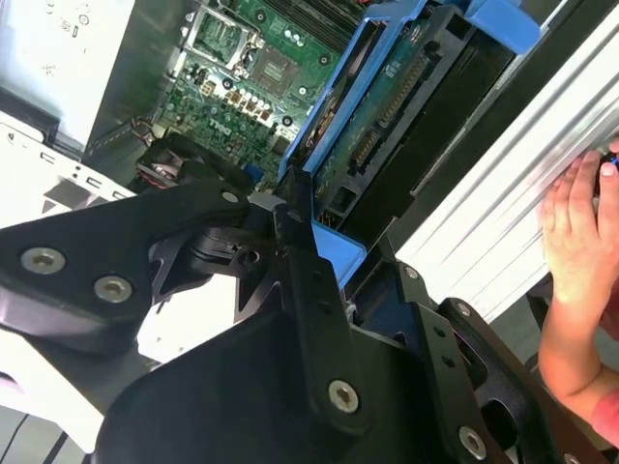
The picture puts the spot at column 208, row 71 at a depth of 16 inches.
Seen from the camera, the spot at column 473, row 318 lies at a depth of 5 inches.
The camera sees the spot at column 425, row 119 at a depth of 5 inches.
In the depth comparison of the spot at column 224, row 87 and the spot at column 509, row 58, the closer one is the spot at column 509, row 58.
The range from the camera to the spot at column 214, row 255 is 4 inches.
